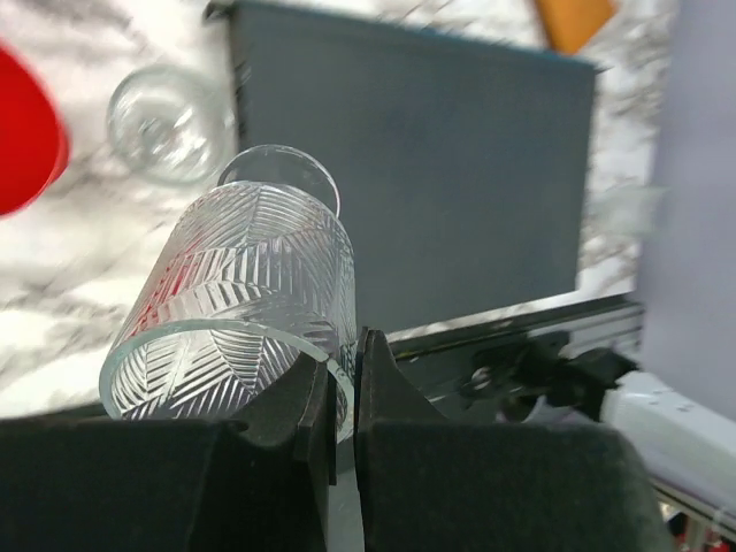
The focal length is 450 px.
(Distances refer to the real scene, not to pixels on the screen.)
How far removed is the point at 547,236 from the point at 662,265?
1.107ft

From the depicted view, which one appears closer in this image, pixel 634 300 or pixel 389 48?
pixel 389 48

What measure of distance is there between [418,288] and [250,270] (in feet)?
1.196

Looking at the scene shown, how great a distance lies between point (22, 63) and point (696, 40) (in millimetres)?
844

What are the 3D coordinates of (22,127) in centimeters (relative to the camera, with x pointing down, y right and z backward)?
(-10.7, -24.3, -31.0)

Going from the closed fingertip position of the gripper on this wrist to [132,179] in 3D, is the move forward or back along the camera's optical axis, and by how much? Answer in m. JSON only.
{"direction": "forward", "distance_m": 0.206}

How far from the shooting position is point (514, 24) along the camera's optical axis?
1.713ft

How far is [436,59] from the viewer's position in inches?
16.81

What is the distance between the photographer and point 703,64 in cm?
67.2

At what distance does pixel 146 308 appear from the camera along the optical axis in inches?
4.49

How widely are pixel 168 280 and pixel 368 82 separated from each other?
33.0 centimetres

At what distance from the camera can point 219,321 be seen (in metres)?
0.105

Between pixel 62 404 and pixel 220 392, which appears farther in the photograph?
pixel 62 404

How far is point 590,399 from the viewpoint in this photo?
524 millimetres

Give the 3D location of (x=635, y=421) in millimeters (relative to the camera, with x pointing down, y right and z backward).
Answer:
(152, 286, -484)

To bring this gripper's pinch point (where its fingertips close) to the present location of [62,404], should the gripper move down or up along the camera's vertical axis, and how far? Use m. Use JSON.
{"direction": "down", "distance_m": 0.081}

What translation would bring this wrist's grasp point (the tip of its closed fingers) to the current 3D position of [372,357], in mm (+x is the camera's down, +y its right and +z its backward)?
(0, 7, 37)

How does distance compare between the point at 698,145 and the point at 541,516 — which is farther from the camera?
the point at 698,145

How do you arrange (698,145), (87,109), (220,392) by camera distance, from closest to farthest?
(220,392) → (87,109) → (698,145)

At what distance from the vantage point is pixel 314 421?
0.074 m

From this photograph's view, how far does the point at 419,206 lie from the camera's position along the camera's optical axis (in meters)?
0.453

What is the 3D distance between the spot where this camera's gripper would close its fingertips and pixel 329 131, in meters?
0.281

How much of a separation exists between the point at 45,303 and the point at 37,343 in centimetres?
3.3

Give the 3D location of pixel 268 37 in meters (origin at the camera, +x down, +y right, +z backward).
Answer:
(-0.188, -0.080, -0.344)

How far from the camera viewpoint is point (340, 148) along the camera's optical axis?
395 mm

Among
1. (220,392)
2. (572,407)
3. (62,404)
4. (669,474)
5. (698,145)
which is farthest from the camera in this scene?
(698,145)

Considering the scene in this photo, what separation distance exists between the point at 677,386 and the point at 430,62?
0.700m
